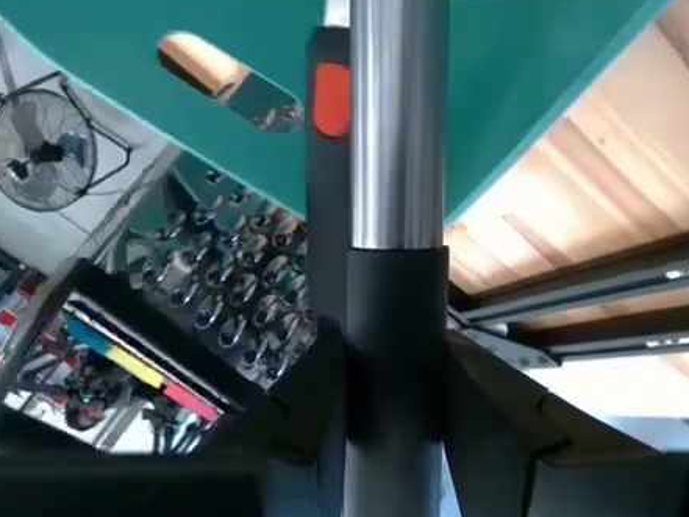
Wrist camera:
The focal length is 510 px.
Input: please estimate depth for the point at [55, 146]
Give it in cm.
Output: 204.6 cm.
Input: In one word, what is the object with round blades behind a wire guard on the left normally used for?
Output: Cooling
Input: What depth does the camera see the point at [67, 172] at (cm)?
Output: 206.0 cm.
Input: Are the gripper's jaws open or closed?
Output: Closed, around a cylinder
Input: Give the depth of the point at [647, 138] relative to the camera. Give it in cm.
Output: 22.3 cm.
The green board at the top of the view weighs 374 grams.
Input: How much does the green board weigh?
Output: The green board weighs 374 grams.
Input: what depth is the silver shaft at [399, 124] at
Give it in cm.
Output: 8.8 cm.
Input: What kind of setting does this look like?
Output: It looks like a cluttered indoor workspace or workshop.
